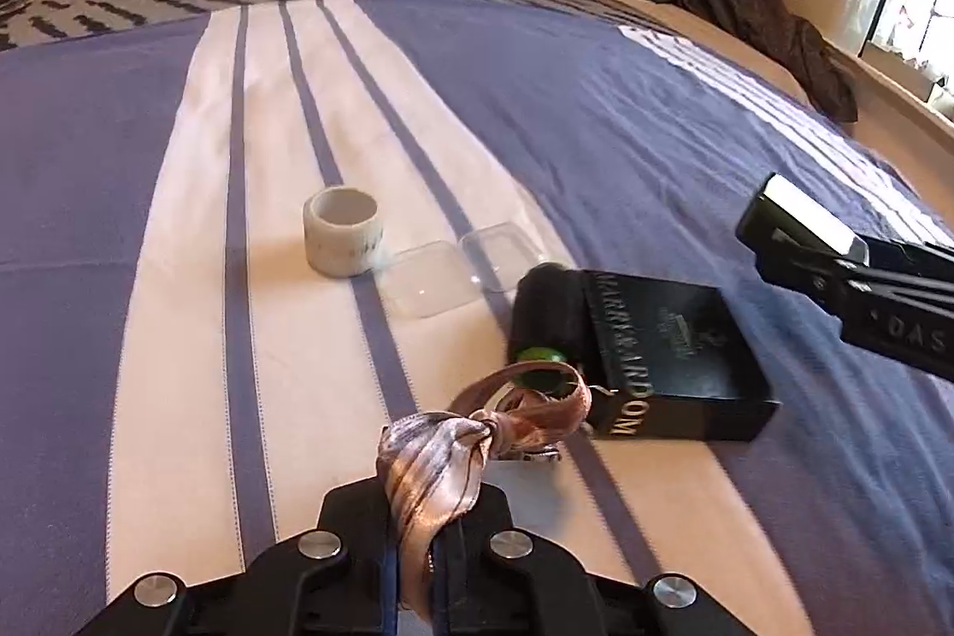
- Give a pixel on the pinkish striped ribbon, and its distance along the optical axis in cm.
- (x=442, y=452), 9.7 centimetres
- is there a black box here
Answer yes or no.
- Yes.
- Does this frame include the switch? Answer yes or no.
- No.
- Find the white tape roll. Give the pixel, then the depth in cm.
- (x=344, y=243), 20.6 centimetres
